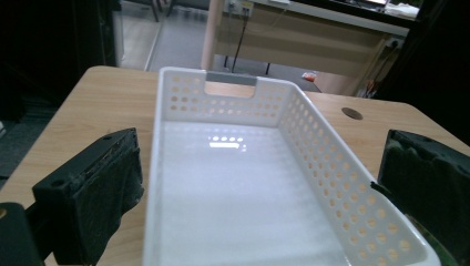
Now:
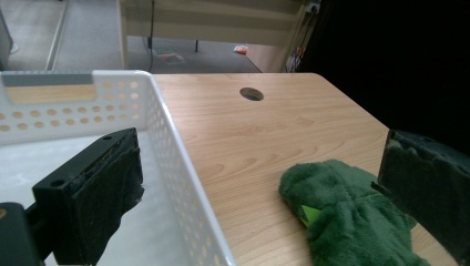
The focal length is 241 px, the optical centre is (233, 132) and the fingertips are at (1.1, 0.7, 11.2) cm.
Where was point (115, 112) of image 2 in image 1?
[260, 109]
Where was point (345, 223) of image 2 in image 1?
out of view
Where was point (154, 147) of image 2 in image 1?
[290, 141]
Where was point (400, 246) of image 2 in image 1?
out of view
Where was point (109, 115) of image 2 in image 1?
[255, 111]
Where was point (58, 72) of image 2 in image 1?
[233, 74]
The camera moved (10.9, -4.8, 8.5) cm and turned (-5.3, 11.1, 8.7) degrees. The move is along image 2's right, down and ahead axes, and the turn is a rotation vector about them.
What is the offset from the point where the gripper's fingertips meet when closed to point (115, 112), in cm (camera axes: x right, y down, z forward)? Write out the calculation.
Match in image 1: (260, 109)
Lens distortion: small
Without the rotation = (260, 109) rotated by (5.3, -11.1, -8.7) degrees = (208, 86)
Parallax in x = 208 − 115 = 93 px
Pixels from centre = 208 − 233 = -25 px
Depth = (focal length × move right − pixels from centre × move ahead) ÷ parallax = (241 × 10.9 − (-25) × 8.5) ÷ 93 = (2626.9 − (-212.5)) ÷ 93 = 2839.4 ÷ 93 = 30.5 cm
Right of the camera ≈ -15.1 cm
Down from the camera ≈ -2.6 cm
Offset = (right, down, depth) − fingertips = (-15.1, -2.6, 30.5) − (1.1, 0.7, 11.2) = (-16.2, -3.3, 19.3) cm
Is that point where the fingertips would close? no
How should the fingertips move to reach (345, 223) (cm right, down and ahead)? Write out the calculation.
Match in image 1: out of view, so can't triangulate
Estimated depth ≈ 23.1 cm
Right of the camera = (x − centre x) × depth ÷ focal length = (345 − 233) × 23.1 ÷ 241 = 10.7 cm
Down from the camera = (y − centre y) × depth ÷ focal length = (223 − 132) × 23.1 ÷ 241 = 8.7 cm
Offset = (right, down, depth) − fingertips = (10.7, 8.7, 23.1) − (1.1, 0.7, 11.2) = (9.6, 8.0, 11.9) cm
Is that point where the fingertips would close? no
